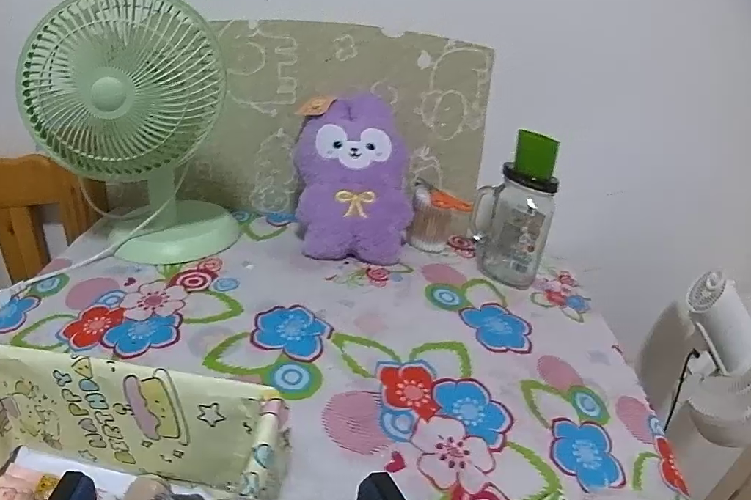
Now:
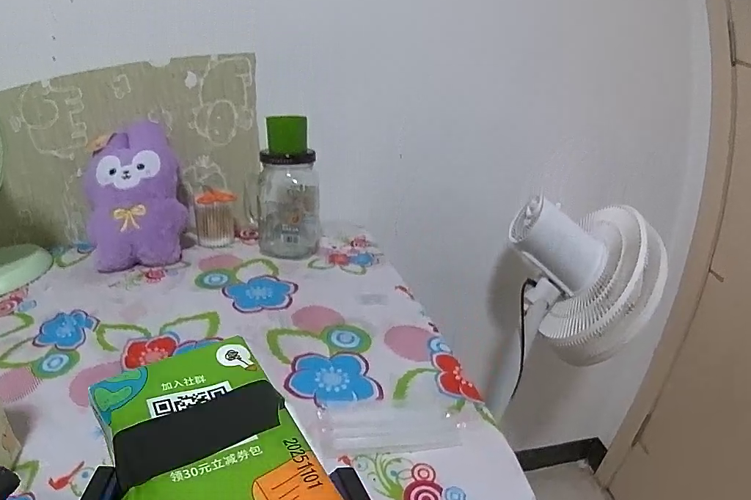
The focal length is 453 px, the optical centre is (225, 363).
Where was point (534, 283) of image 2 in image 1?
[697, 354]
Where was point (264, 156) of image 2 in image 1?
[508, 170]
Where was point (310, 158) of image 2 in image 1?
[554, 188]
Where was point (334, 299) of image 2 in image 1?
[567, 351]
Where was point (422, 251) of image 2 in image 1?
[603, 293]
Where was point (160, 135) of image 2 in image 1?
[385, 113]
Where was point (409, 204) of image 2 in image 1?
[605, 244]
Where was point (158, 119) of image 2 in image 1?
[381, 95]
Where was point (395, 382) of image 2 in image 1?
[632, 466]
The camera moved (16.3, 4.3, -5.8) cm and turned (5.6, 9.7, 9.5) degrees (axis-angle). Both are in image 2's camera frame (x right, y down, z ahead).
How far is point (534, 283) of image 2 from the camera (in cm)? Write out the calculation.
Match in image 1: (697, 354)
Lens distortion: too large to triangulate
Depth by eye ~ 59.1 cm
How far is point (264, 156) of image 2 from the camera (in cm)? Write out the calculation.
Match in image 1: (508, 170)
Lens distortion: too large to triangulate
Depth by eye ~ 52.4 cm
